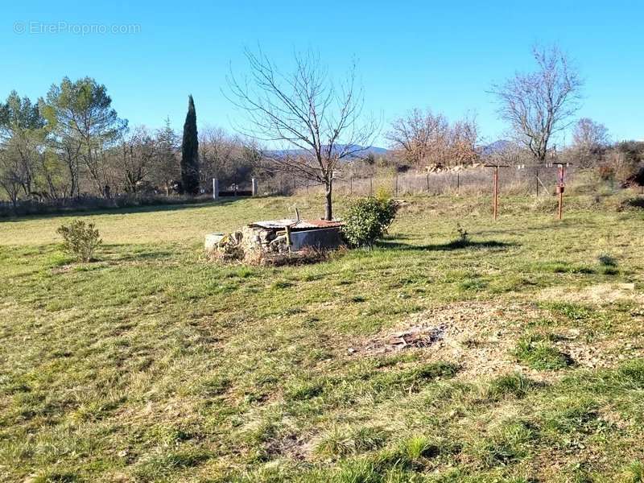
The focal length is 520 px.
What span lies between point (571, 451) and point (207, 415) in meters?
2.20

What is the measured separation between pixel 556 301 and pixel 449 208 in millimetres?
15275

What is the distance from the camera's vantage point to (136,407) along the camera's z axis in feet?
12.5

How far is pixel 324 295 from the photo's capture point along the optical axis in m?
6.62

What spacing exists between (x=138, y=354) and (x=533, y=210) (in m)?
16.0

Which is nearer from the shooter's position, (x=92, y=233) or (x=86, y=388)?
(x=86, y=388)

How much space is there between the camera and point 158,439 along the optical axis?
320 cm

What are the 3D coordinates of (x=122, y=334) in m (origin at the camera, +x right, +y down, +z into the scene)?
(-2.17, 1.01, 5.67)

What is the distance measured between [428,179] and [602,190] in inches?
334

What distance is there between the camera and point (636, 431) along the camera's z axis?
101 inches

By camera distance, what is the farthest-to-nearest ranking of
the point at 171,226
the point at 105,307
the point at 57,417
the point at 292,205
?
the point at 292,205, the point at 171,226, the point at 105,307, the point at 57,417

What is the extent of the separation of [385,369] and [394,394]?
0.47 meters

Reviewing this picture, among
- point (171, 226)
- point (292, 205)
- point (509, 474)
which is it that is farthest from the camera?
point (292, 205)

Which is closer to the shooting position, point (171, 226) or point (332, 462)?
point (332, 462)

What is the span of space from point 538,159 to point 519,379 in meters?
29.2

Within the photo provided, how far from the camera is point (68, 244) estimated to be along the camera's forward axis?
1121cm

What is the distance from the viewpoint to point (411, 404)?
3230mm

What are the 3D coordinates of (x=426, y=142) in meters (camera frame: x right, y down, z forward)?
(8.71, -8.24, 43.47)

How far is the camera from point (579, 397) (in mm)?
3006

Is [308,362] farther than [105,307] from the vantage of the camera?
No

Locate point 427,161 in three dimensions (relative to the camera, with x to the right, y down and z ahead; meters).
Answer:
(8.14, -6.20, 40.31)

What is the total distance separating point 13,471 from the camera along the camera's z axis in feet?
9.75

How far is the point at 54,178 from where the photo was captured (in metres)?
38.2
